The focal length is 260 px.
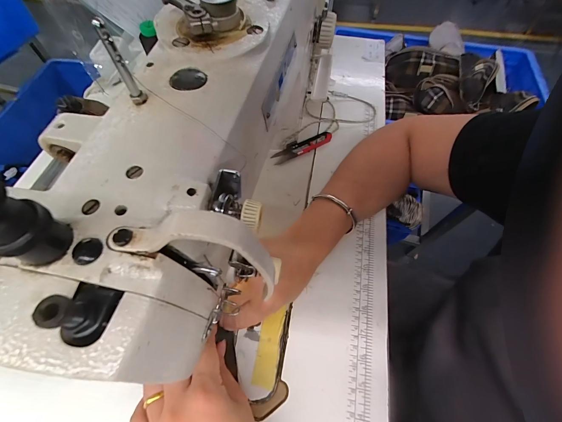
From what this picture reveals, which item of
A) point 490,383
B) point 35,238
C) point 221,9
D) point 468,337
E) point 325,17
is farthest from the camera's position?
point 325,17

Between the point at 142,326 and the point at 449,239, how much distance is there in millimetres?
1023

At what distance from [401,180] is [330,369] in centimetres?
24.0

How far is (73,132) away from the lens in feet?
0.481

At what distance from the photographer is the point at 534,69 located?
2.011 feet

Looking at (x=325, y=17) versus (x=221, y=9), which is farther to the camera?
(x=325, y=17)

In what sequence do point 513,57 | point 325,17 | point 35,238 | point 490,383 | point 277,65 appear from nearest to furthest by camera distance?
point 35,238 → point 277,65 → point 490,383 → point 325,17 → point 513,57

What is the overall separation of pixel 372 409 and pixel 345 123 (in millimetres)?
392

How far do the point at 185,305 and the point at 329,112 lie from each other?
41.9 cm

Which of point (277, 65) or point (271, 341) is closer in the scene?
point (277, 65)

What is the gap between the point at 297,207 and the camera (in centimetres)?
36.8

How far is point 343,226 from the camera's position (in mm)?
305

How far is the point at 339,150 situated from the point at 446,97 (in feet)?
1.016

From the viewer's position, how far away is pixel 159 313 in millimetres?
106

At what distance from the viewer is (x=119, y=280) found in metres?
0.102

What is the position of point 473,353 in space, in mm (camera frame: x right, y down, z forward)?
(191, 141, 261)

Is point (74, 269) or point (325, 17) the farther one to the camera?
point (325, 17)

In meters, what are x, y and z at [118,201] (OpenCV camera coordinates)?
(-0.072, -0.004, 0.116)

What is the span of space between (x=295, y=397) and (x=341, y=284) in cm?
12.8

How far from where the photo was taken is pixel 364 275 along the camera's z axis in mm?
327

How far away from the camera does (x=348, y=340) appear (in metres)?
0.292

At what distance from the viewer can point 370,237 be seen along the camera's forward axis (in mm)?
351

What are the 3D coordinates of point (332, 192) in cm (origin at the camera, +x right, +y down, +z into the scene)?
(6.2, -2.2, 31.4)
